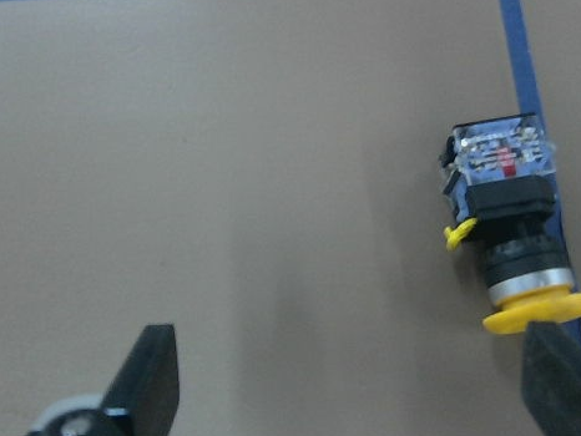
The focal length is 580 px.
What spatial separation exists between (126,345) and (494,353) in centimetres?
14.0

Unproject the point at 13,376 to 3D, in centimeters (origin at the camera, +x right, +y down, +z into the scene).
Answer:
(-10.4, 5.9, 22.2)

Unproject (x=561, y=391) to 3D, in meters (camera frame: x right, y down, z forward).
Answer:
(0.057, 0.036, 0.121)

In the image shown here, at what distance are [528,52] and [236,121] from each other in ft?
0.436

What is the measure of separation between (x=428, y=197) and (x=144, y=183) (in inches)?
4.61

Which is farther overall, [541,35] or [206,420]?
[541,35]

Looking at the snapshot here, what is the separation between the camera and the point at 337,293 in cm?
22.8

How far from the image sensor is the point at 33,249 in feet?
0.773

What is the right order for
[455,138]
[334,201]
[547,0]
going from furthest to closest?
1. [547,0]
2. [334,201]
3. [455,138]

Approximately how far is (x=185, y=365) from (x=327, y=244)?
71 mm

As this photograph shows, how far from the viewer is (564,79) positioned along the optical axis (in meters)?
0.250

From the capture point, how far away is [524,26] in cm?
25.8

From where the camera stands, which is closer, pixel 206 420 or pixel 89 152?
pixel 206 420

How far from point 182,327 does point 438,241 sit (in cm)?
10.6

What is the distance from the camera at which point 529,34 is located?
257 millimetres

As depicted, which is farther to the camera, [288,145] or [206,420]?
[288,145]

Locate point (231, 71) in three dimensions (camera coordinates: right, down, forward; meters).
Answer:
(-0.026, -0.064, 0.255)

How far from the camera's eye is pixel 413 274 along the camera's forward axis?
230 mm

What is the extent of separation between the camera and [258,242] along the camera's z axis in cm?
23.4

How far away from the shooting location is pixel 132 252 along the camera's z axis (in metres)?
0.234

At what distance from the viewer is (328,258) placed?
0.232 metres

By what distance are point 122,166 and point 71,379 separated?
8.6 cm

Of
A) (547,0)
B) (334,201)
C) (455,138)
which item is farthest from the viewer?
(547,0)
